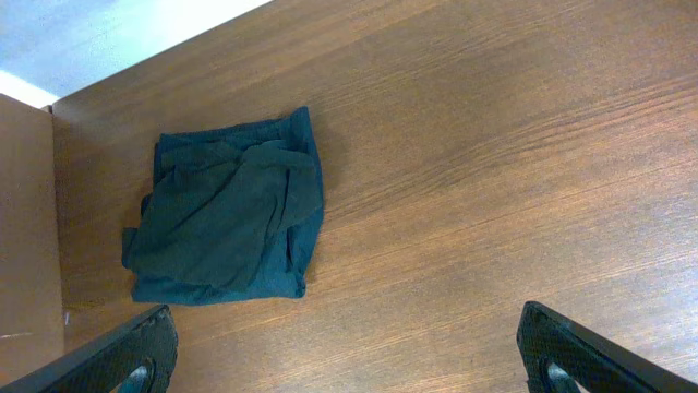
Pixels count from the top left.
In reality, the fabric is 23.8 cm wide.
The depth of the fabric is 44.8 cm.
